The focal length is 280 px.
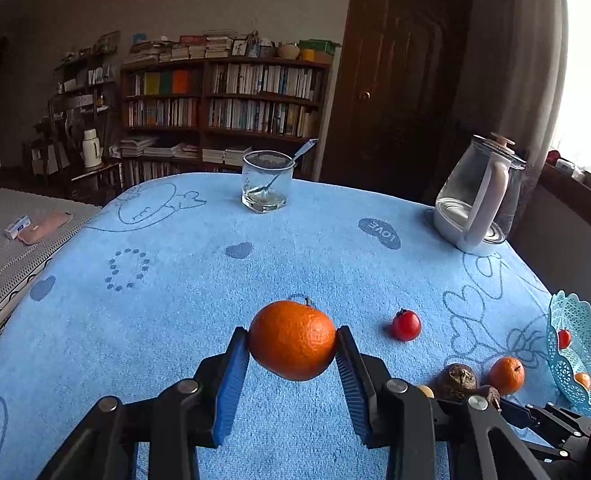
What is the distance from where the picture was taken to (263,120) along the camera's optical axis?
173.6 centimetres

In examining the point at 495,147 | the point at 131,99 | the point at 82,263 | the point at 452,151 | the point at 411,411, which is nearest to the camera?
the point at 411,411

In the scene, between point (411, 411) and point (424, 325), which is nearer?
point (411, 411)

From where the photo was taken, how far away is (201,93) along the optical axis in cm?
166.6

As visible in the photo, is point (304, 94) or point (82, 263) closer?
point (82, 263)

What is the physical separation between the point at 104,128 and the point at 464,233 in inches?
93.42

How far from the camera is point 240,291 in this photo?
0.851ft

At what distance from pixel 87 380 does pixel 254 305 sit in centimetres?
16.5

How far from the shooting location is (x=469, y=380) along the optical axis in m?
0.180

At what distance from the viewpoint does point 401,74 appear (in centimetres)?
154.1

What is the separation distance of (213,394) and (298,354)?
0.038 meters

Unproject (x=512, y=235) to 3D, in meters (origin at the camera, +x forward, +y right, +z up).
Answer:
(0.980, 0.989, 0.045)

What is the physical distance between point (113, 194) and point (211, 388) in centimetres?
215.7

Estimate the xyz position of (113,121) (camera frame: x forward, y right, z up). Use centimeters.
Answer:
(179.4, -151.0, 102.8)

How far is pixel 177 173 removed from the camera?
2025mm

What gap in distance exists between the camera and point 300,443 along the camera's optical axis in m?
0.149

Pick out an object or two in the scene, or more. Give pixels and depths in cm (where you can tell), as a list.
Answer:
- water chestnuts (459, 380)
- bookshelf (223, 97): 169.1 cm

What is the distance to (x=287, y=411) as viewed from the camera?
168 mm
